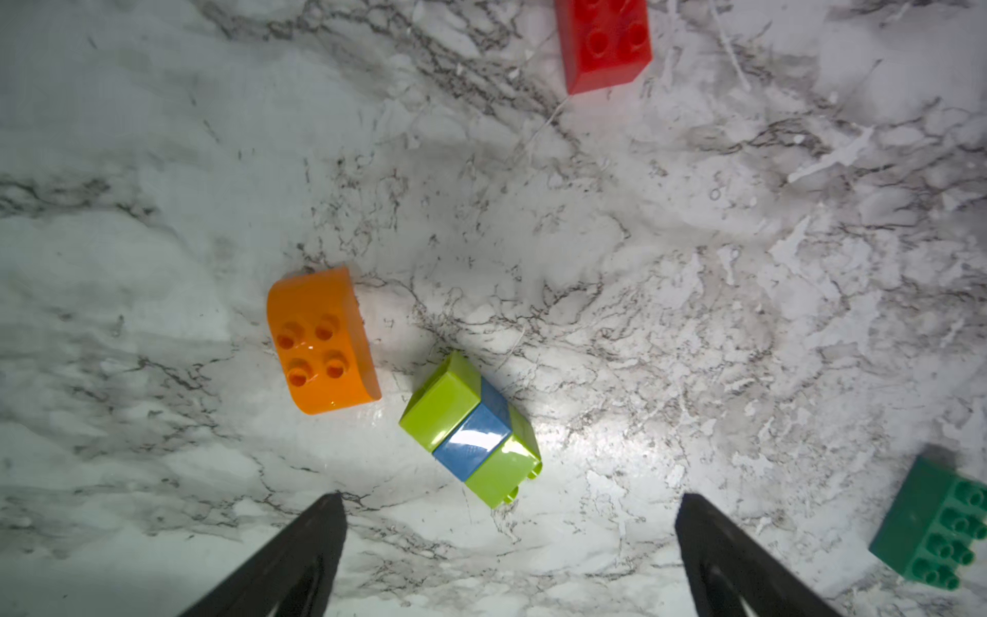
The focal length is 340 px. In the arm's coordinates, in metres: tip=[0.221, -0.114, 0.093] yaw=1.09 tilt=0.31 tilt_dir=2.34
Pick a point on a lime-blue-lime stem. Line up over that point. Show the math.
Lime-blue-lime stem: pixel (469, 430)
Spot straight below the gripper: (492, 422)
Gap right in the picture ≈ -0.009 m
Gap up in the picture ≈ -0.002 m
Picture right, in the arm's axes = (cos(yaw), sin(yaw)) = (cos(1.09), sin(1.09)) = (0.462, 0.887)
Picture up, in the arm's axes = (-sin(yaw), cos(yaw)) = (-0.887, 0.462)
Move = gap right · picture right + gap up · picture up = -0.009 · (0.462, 0.887) + (-0.002) · (-0.887, 0.462) = (-0.002, -0.009) m
Goal = tip + move = (0.221, -0.114) + (-0.002, -0.009) = (0.219, -0.123) m
Distance to move = √((-0.002)² + (-0.009)²) = 0.009 m
Lined up to begin with (within 0.02 m)? 0.009 < 0.02, so yes
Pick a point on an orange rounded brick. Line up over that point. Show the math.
Orange rounded brick: pixel (320, 342)
Spot straight below the gripper: (492, 422)
Gap right in the picture ≈ -0.072 m
Gap up in the picture ≈ 0.030 m
Picture right, in the arm's axes = (cos(yaw), sin(yaw)) = (cos(1.09), sin(1.09)) = (0.462, 0.887)
Picture up, in the arm's axes = (-sin(yaw), cos(yaw)) = (-0.887, 0.462)
Move = gap right · picture right + gap up · picture up = -0.072 · (0.462, 0.887) + 0.030 · (-0.887, 0.462) = (-0.060, -0.050) m
Goal = tip + move = (0.221, -0.114) + (-0.060, -0.050) = (0.161, -0.164) m
Distance to move = √((-0.060)² + (-0.050)²) = 0.078 m
Lined up to begin with (within 0.02 m)? 0.078 ≥ 0.02, so no
